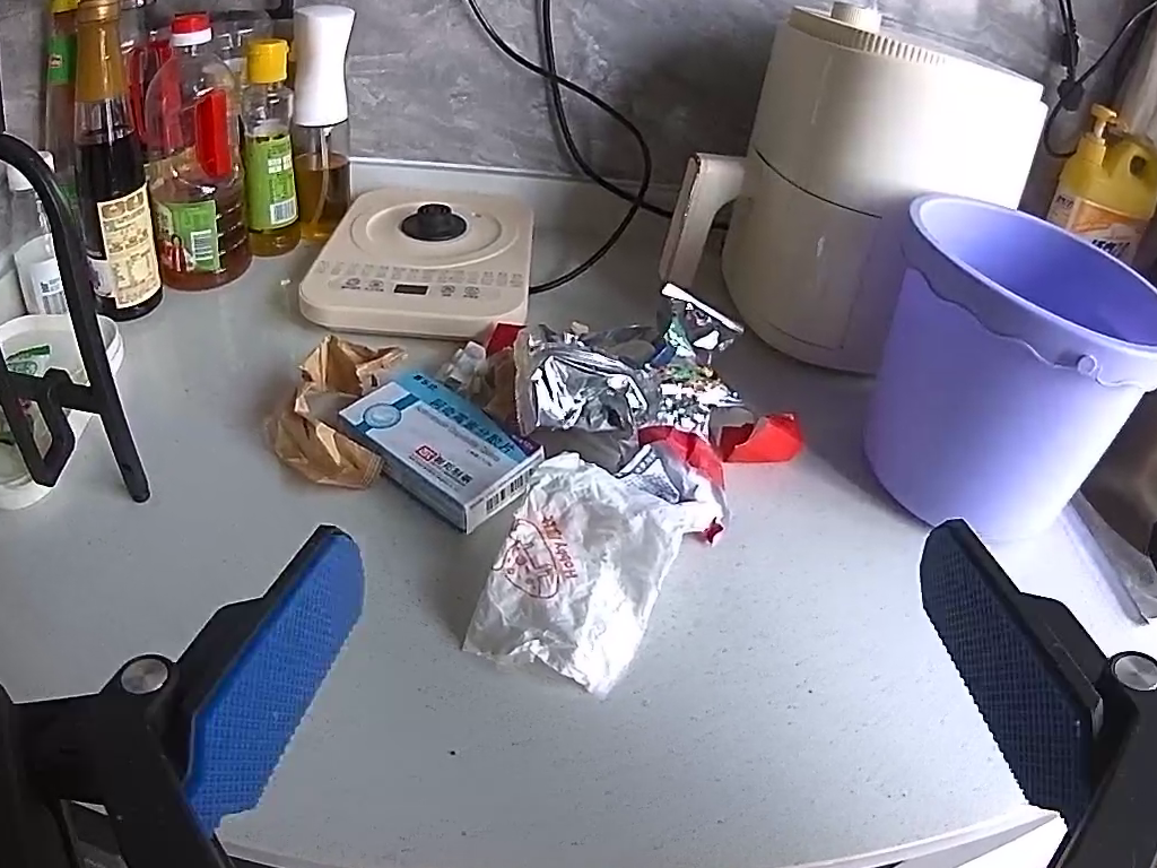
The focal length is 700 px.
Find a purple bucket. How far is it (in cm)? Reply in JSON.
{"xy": [1024, 348], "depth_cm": 30.0}
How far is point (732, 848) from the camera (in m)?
0.219
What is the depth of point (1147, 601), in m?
0.339
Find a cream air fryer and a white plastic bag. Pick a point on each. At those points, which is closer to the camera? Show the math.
Cream air fryer: pixel (867, 119), depth ≈ 42.5 cm
White plastic bag: pixel (591, 547), depth ≈ 31.3 cm
Depths: 31.3 < 42.5
Closer to the camera: white plastic bag
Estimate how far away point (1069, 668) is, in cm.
6.7
